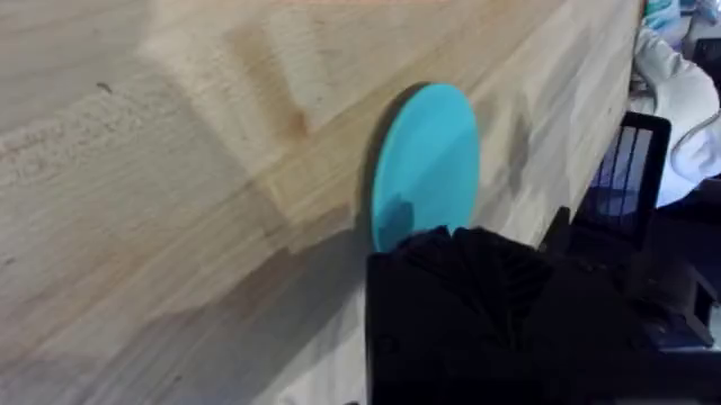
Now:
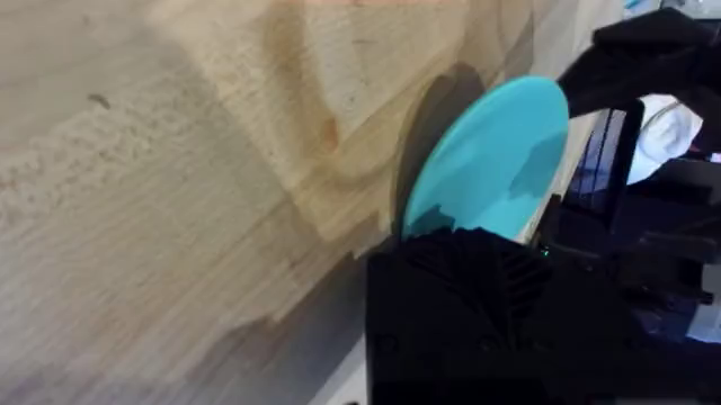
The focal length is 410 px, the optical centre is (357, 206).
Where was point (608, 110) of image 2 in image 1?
[633, 130]
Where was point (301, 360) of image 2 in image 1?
[279, 322]
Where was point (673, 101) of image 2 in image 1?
[703, 120]
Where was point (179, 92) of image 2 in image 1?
[165, 85]
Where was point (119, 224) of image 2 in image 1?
[118, 179]
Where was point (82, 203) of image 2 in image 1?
[91, 160]
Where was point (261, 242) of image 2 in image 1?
[237, 210]
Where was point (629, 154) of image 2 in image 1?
[657, 173]
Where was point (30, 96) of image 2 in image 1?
[57, 81]
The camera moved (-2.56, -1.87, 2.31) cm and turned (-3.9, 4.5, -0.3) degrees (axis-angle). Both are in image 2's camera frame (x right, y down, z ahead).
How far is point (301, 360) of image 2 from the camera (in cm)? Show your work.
Same point in image 1: (279, 322)
Lens distortion: small
Without the rotation = (279, 322) rotated by (3.9, -4.5, 0.3) degrees = (246, 294)
Shift in y = 294 - 360 = -66 px
Pixels from centre = 294 - 206 = 88 px
Depth = (focal length * move down - pixels from centre * move ahead) / shift = (410 * (-1.87) - 88 * 2.31) / (-66) = (-766.7 - 203.28) / (-66) = -969.98 / (-66) = 14.7 cm
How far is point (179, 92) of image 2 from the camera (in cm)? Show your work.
Same point in image 1: (165, 85)
Lens distortion: small
Without the rotation = (165, 85) rotated by (3.9, -4.5, 0.3) degrees = (120, 47)
Shift in x = 120 - 179 = -59 px
Pixels from centre = 120 - 357 = -237 px
Depth = (focal length * move right - pixels from centre * move ahead) / shift = (410 * (-2.56) - (-237) * 2.31) / (-59) = (-1049.6 - (-547.47)) / (-59) = -502.13 / (-59) = 8.5 cm
